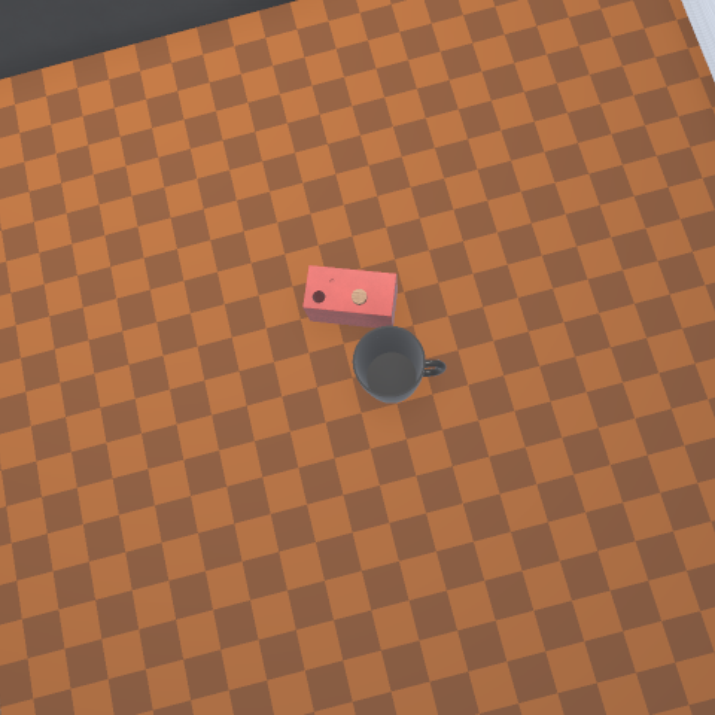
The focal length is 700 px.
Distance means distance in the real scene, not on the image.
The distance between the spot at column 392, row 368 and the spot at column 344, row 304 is 118 millimeters.
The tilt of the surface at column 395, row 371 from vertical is 90°.
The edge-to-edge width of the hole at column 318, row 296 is 17 millimeters.
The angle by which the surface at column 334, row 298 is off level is 0°.
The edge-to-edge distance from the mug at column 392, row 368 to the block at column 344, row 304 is 24 millimeters.
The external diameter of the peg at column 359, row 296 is 20 millimeters.
